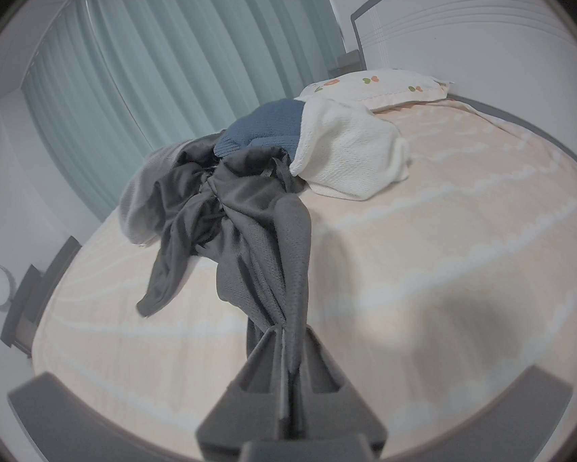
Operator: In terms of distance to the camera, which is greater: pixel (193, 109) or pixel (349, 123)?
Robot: pixel (193, 109)
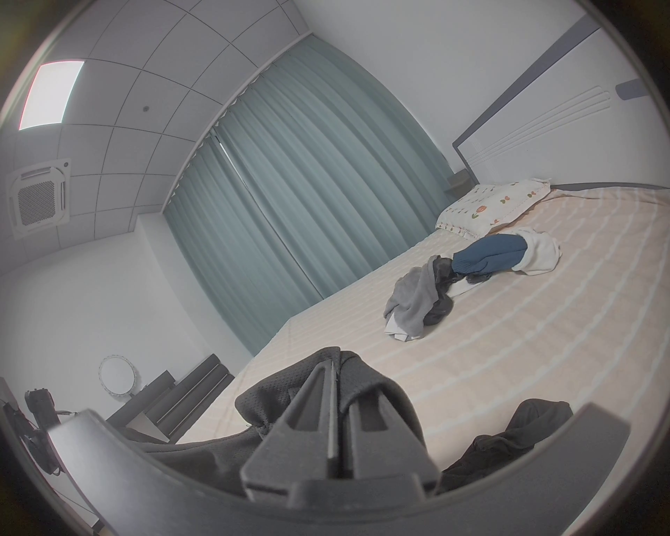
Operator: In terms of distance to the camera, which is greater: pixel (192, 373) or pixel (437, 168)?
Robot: pixel (192, 373)
